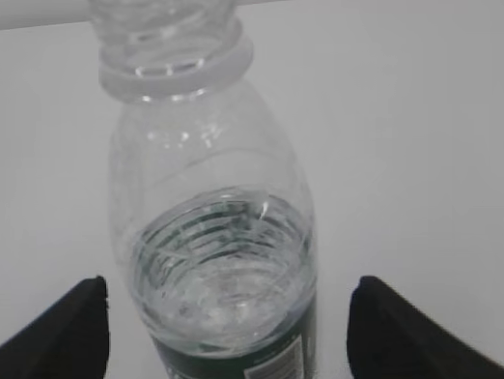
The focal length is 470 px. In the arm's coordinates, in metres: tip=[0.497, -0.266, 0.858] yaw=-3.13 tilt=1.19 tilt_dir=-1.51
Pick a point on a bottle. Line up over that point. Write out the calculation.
Bottle: pixel (216, 173)
Spot straight below the gripper: (228, 309)
Offset right in the image ≈ -0.017 m
Offset up in the image ≈ 0.161 m
Image right, in the arm's axes = (cos(yaw), sin(yaw)) = (cos(-3.13), sin(-3.13)) = (-1.000, -0.012)
Image up, in the arm's axes = (-sin(yaw), cos(yaw)) = (0.012, -1.000)
Move = offset right * image right + offset up * image up = -0.017 * (-1.000, -0.012) + 0.161 * (0.012, -1.000) = (0.019, -0.161) m
Target = tip + move = (0.497, -0.266) + (0.019, -0.161) = (0.516, -0.427) m
Distance to move = sqrt(0.019^2 + (-0.161)^2) = 0.162 m
Lined up to begin with (within 0.02 m)? 0.162 >= 0.02, so no
